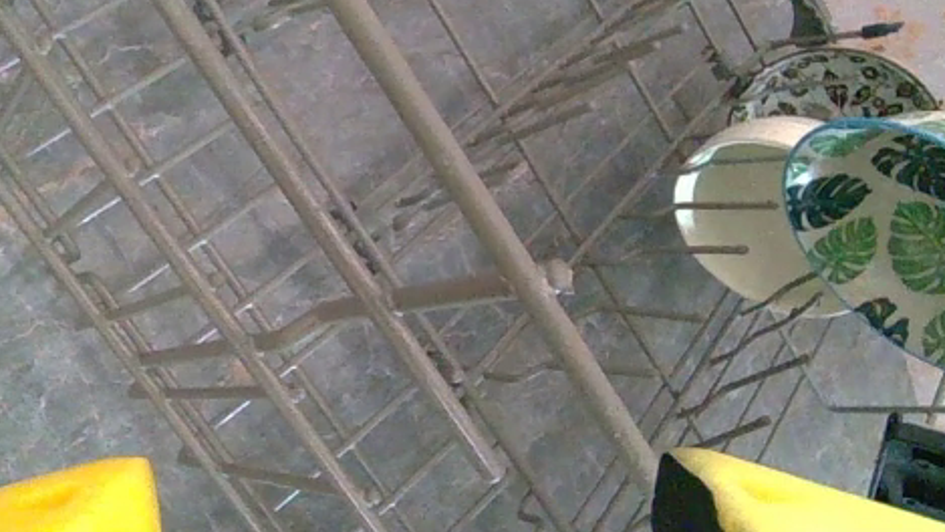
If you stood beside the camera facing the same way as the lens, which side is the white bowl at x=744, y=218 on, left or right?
Right.
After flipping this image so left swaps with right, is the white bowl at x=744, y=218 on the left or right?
Left.
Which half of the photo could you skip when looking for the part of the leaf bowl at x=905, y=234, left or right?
Left.
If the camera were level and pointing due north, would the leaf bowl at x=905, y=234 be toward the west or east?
East.
